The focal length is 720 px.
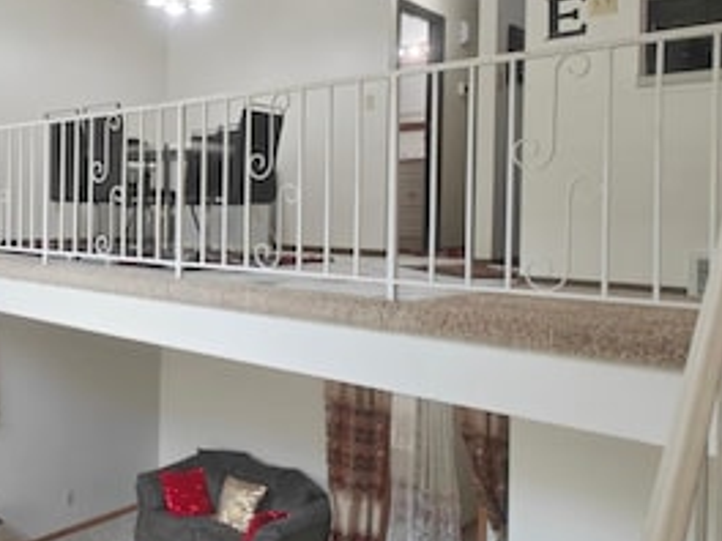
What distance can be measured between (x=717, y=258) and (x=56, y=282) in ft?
8.94

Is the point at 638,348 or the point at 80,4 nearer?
the point at 638,348

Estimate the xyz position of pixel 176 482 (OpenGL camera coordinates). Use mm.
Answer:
(-1501, -1659, -5677)

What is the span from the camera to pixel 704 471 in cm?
115

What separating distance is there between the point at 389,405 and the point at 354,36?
110 inches

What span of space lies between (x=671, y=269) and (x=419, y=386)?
1286 millimetres

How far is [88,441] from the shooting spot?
596cm

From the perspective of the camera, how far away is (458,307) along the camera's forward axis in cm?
231

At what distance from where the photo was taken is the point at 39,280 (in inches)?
130

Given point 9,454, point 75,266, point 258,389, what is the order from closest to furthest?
point 75,266 < point 9,454 < point 258,389

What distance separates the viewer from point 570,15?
10.2ft

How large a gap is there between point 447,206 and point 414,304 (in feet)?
11.7

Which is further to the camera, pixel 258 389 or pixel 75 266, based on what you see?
pixel 258 389

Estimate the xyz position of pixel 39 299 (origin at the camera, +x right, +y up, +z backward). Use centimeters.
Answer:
(-160, -15, -334)

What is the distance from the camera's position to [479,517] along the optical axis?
5.36 m

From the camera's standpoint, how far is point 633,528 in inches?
123

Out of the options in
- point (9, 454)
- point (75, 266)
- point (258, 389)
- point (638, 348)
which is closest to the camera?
point (638, 348)

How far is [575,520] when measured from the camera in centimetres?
325

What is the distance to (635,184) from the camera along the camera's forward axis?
310 cm

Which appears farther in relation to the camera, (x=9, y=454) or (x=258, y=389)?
(x=258, y=389)

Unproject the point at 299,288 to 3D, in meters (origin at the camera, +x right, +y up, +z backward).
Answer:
(-0.25, -0.06, -2.63)

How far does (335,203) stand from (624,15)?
311 cm

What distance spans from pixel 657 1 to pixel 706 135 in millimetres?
3148
